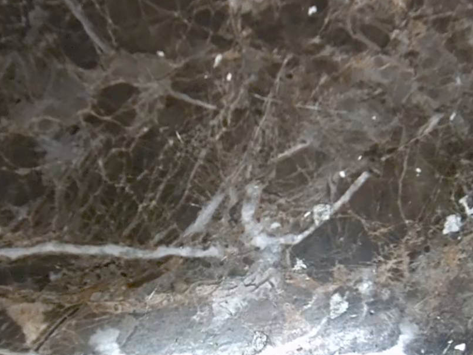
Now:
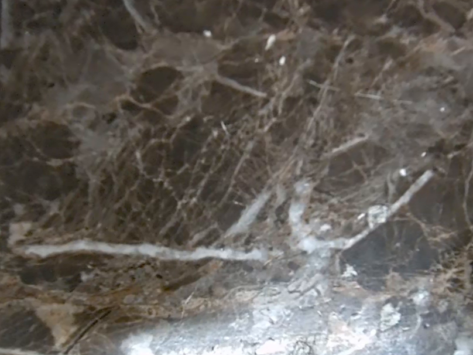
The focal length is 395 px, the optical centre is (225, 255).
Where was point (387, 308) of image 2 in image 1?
[335, 297]
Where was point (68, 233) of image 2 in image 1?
[37, 236]
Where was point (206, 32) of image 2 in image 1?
[159, 52]
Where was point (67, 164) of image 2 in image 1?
[34, 172]
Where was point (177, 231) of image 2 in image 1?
[139, 232]
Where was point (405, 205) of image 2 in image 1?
[346, 203]
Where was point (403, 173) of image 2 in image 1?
[342, 174]
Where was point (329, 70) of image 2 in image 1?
[271, 84]
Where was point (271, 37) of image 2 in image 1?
[218, 56]
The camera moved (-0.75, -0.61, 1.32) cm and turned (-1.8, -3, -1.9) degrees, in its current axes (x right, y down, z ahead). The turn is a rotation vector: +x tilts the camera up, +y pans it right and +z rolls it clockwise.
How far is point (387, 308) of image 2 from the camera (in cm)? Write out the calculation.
Match in image 1: (335, 297)
Lens distortion: small
Corrected for the turn = (335, 297) rotated by (1.8, 3, 1.9) degrees = (356, 289)
Disparity in x = 356 - 387 = -31 px
Pixels from centre = 356 - 225 = 131 px
Depth = (focal length · move right - pixels from centre · move ahead) / disparity = (395 · (-0.75) - 131 · 1.32) / (-31) = (-296.25 - 172.92) / (-31) = -469.17 / (-31) = 15.1 cm
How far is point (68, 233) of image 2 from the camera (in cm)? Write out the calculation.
Match in image 1: (37, 236)
Lens distortion: small
Corrected for the turn = (37, 236) rotated by (1.8, 3, 1.9) degrees = (62, 218)
Disparity in y = 218 - 233 = -15 px
Pixels from centre = 218 - 255 = -37 px
Depth = (focal length · move down - pixels from centre · move ahead) / disparity = (395 · (-0.61) - (-37) · 1.32) / (-15) = (-240.95 - (-48.84)) / (-15) = -192.11 / (-15) = 12.8 cm
